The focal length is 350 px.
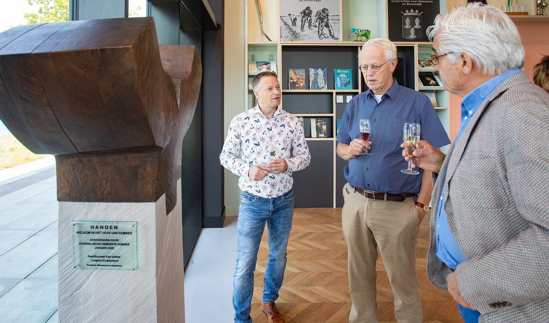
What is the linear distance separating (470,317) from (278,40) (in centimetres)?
478

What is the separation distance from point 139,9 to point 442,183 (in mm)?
2388

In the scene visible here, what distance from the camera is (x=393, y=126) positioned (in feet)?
6.62

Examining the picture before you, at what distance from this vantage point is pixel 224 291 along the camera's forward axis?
2.86 metres

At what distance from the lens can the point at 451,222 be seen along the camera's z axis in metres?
1.10

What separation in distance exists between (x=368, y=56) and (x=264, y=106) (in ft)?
2.29

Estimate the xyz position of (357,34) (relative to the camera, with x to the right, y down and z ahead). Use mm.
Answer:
(1290, -1970, 5457)

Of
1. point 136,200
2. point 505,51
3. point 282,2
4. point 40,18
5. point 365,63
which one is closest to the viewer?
point 136,200

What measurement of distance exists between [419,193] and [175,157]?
4.97 ft

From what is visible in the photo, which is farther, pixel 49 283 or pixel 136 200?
pixel 49 283

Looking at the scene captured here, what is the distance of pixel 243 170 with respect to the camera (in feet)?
6.93

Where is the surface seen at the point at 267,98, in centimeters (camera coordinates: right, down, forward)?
(-4, -40, 224)

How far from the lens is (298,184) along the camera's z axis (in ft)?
18.1

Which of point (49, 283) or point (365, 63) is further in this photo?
point (365, 63)

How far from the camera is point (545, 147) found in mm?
805

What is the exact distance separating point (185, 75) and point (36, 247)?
913mm

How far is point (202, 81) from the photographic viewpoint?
179 inches

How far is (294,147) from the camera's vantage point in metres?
2.37

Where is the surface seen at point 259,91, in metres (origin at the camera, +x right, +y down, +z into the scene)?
(-0.10, -0.46, 2.29)

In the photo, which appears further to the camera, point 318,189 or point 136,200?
point 318,189

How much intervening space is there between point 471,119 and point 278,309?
2.04 metres

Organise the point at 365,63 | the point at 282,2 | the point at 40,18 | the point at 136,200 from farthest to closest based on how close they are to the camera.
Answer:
the point at 282,2
the point at 365,63
the point at 40,18
the point at 136,200

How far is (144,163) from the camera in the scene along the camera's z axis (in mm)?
815
